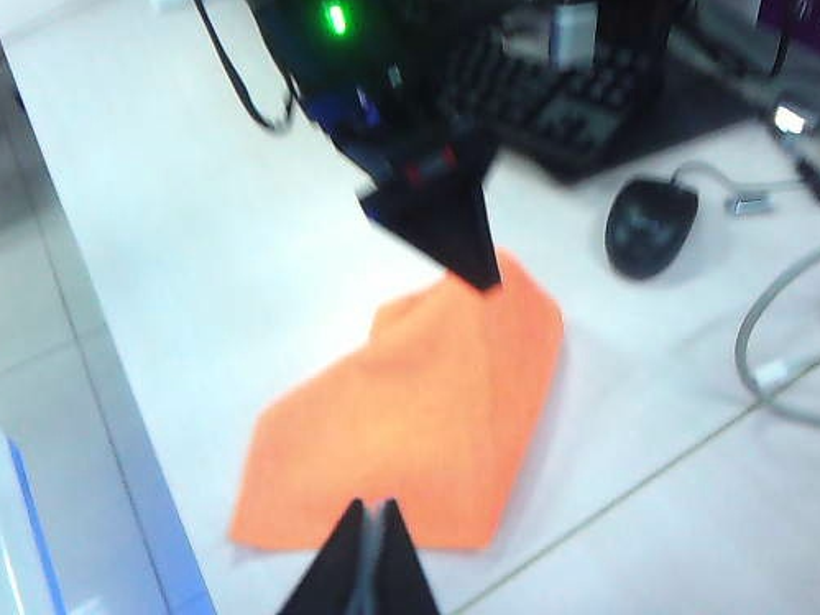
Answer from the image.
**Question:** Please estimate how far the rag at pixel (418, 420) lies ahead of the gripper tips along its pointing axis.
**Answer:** 11.3 in

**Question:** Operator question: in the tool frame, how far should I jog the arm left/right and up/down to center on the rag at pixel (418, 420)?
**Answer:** left: 0.5 in and down: 11.3 in

